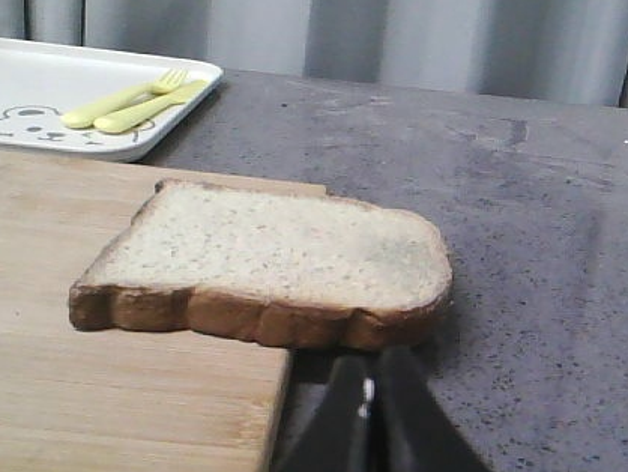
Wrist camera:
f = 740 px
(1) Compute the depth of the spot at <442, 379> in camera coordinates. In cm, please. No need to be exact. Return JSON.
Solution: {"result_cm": 29}
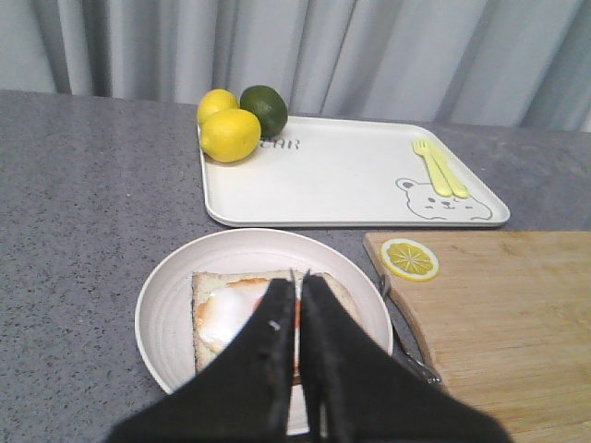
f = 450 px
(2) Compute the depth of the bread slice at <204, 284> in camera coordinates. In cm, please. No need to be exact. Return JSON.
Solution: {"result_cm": 37}
